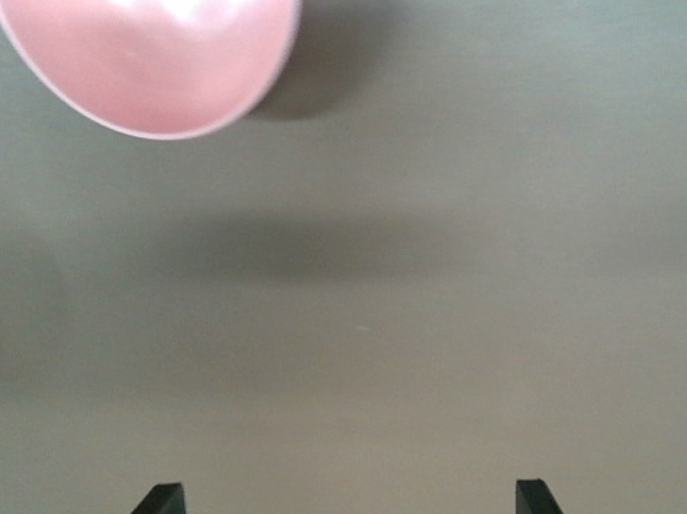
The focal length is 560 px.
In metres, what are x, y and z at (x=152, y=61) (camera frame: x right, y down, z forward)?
(-0.099, -0.102, 0.308)

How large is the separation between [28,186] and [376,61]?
0.756ft

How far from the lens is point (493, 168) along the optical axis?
0.31 metres

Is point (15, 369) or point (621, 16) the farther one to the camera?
point (15, 369)

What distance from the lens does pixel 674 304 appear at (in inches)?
12.59

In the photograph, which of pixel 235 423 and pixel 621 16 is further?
pixel 235 423

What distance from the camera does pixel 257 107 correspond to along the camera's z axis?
1.056 feet

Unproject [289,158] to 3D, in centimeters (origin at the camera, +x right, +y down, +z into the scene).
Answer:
(-3.1, -5.6, 32.9)

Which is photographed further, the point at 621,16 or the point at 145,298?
the point at 145,298

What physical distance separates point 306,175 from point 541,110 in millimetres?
135

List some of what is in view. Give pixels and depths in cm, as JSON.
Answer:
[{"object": "pink bowl", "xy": [142, 23], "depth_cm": 30.5}]

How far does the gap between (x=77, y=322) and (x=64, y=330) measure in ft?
0.04

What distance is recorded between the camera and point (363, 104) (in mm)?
310

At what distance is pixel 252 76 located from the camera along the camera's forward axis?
282 millimetres

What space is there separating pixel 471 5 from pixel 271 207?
0.16m

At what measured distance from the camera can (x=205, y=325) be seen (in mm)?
383

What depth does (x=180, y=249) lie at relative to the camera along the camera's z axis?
36.5 cm

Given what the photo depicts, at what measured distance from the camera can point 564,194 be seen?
30.8 centimetres
